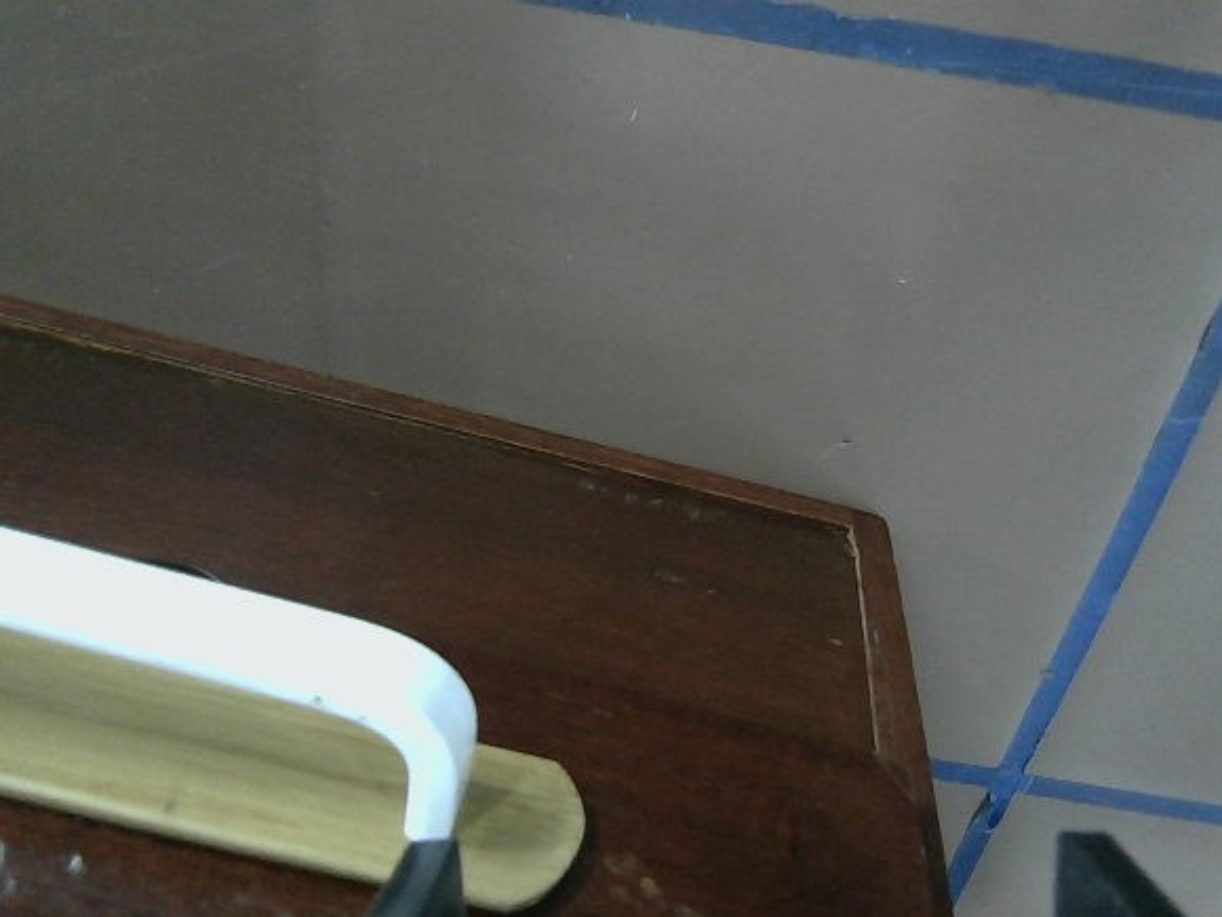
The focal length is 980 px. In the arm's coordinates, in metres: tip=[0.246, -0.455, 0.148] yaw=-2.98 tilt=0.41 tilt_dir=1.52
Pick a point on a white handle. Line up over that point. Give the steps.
White handle: pixel (194, 627)
Going straight down, the gripper lands at: (763, 445)
Gap right in the picture ~ -0.080 m
Gap up in the picture ~ 0.046 m (measured parallel to the ground, though from here the point appears below the landing spot)
Picture right, in the arm's axes = (cos(yaw), sin(yaw)) = (cos(-2.98), sin(-2.98)) = (-0.987, -0.161)
Picture up, in the arm's axes = (-sin(yaw), cos(yaw)) = (0.161, -0.987)
Move = gap right * picture right + gap up * picture up = -0.080 * (-0.987, -0.161) + 0.046 * (0.161, -0.987) = (0.086, -0.033) m
New position = tip + move = (0.246, -0.455) + (0.086, -0.033) = (0.332, -0.488) m
Distance to move = sqrt(0.086**2 + (-0.033)**2) = 0.092 m
Lined up before the move (within 0.02 m)? 0.092 >= 0.02, so no
